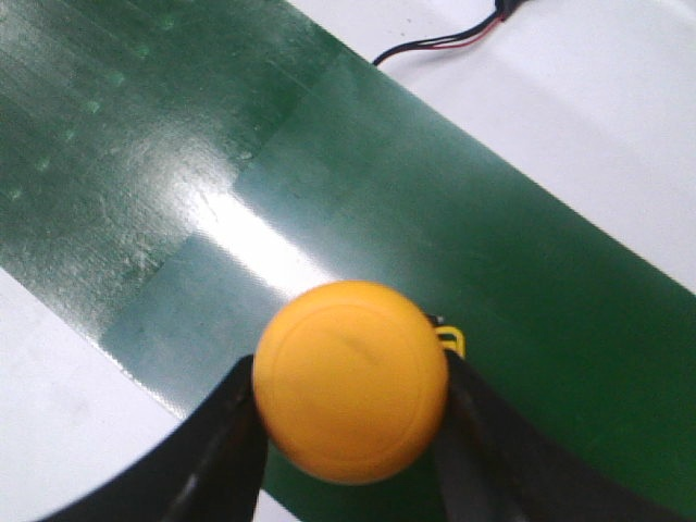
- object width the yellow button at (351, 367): 3.6 cm.
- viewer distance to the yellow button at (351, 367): 10.2 cm.
